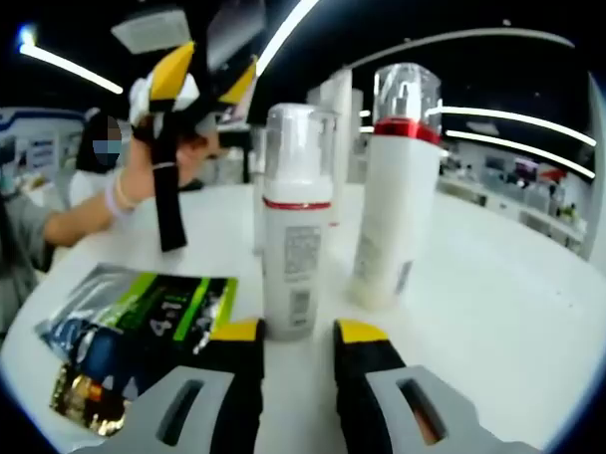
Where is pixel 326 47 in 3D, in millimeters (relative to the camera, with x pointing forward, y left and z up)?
(2707, -419, 3159)

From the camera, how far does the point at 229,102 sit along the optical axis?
0.149 meters

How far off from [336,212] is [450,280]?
0.468 feet

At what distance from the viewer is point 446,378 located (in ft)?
0.257

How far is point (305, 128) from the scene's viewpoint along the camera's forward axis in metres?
0.079

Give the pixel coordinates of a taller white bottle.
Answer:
(392, 204)

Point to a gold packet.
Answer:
[85,400]

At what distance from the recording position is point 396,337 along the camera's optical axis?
0.117m

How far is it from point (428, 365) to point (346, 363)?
70 millimetres

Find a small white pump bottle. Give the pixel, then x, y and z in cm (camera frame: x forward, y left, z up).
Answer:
(294,239), at (9.2, 0.4, -0.5)

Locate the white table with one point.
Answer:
(503, 320)

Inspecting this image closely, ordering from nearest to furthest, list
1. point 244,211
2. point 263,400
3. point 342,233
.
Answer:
point 263,400 → point 342,233 → point 244,211

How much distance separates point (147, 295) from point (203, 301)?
51 mm

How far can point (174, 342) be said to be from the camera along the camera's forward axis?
9.5 centimetres

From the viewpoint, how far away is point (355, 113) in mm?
4262

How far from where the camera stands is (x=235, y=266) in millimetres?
190

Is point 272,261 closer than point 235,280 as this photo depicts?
Yes

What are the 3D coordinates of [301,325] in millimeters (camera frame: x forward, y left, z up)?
(109, 1, -54)

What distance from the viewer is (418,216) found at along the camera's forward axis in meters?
0.117

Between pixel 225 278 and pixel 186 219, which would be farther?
pixel 186 219

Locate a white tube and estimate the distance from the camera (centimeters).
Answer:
(340,139), 18.3 centimeters

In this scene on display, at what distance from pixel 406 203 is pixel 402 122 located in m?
0.049
